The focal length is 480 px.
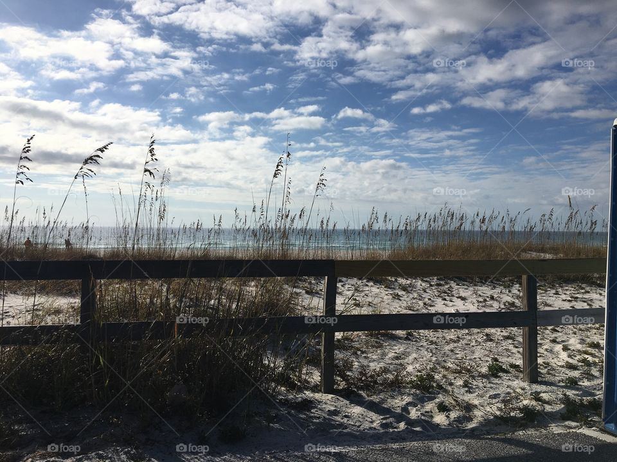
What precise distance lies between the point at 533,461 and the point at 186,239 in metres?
8.50

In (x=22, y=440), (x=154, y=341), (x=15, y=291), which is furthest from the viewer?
(x=15, y=291)

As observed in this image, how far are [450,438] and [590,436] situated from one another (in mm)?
1165

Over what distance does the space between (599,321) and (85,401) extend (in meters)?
5.56

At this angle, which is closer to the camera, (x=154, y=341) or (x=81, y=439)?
(x=81, y=439)

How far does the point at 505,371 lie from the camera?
5.65 meters

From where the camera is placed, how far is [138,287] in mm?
6062

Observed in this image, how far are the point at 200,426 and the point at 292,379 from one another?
1297mm

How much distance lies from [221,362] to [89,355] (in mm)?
1128

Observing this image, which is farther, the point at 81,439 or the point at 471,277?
the point at 471,277

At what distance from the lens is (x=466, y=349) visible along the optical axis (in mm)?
6410

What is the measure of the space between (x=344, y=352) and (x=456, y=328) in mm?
1648

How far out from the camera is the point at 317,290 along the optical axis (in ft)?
28.4

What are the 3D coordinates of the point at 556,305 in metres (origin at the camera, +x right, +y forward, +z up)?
(4.50, 8.74, -1.35)

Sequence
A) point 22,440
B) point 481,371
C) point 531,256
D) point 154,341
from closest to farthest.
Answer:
point 22,440 < point 154,341 < point 481,371 < point 531,256

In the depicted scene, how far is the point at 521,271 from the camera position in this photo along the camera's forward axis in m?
5.33

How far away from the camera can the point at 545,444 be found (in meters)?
3.75

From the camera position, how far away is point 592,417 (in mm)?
4391

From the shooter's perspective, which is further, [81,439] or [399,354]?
[399,354]

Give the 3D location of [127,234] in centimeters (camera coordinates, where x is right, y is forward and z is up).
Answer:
(-306, 813, -6)

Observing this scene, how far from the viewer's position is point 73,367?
408 centimetres

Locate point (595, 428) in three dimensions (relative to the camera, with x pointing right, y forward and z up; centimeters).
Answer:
(245, 411, -169)

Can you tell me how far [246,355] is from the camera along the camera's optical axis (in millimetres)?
4355
